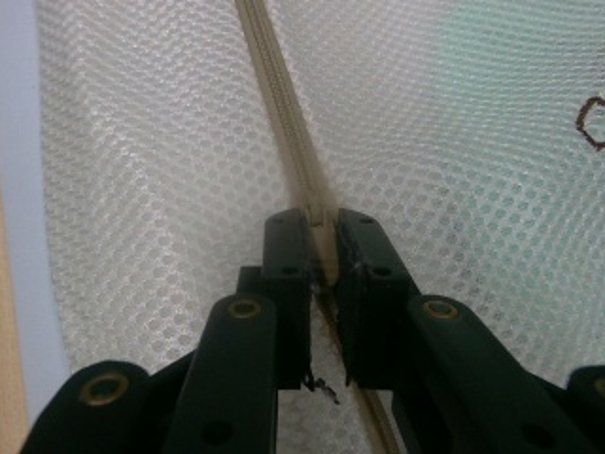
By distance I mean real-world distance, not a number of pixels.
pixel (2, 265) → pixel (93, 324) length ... 5.2 centimetres.
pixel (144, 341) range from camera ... 9.9 centimetres.
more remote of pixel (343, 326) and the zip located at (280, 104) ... The zip located at (280, 104).
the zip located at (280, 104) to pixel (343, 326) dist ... 7.9 centimetres.
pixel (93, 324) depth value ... 11.0 centimetres.
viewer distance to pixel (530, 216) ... 12.8 centimetres.
